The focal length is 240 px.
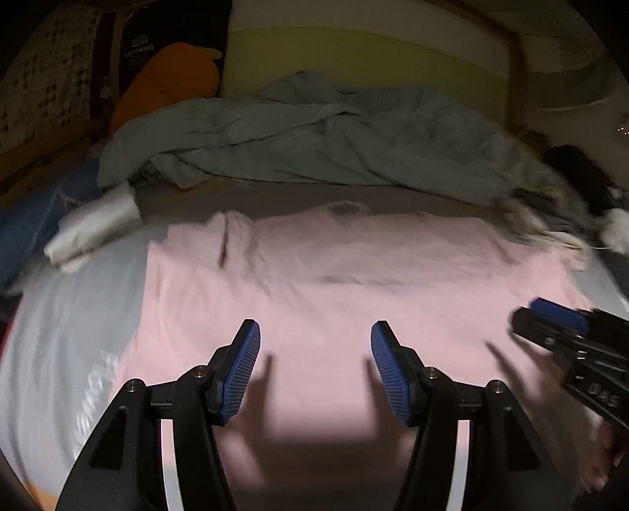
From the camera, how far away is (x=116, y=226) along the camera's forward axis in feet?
0.865

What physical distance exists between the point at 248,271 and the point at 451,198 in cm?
46.2

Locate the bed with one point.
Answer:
(59,315)

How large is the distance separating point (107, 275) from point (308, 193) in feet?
1.182

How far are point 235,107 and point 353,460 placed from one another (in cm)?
70.7

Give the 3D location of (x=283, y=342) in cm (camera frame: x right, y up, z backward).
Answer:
(-2.1, -5.8, -16.8)

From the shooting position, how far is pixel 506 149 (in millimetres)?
510

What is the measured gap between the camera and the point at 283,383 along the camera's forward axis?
0.463 feet

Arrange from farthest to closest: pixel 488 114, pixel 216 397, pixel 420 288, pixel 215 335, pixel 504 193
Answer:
pixel 488 114 > pixel 504 193 > pixel 420 288 > pixel 215 335 > pixel 216 397

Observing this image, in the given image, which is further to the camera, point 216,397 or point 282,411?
point 282,411

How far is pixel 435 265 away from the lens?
257 mm

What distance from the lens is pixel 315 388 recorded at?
140 mm

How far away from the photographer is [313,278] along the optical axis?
0.760 feet

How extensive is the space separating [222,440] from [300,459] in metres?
0.046

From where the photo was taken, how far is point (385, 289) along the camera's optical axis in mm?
221

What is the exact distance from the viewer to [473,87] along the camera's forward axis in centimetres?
75.9

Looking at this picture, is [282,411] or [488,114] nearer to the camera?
[282,411]

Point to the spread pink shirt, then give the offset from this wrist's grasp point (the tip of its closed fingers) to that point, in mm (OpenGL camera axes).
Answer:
[334, 275], offset (22, 22, -107)

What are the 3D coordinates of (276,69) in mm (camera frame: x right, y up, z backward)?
(-143, 759, -722)
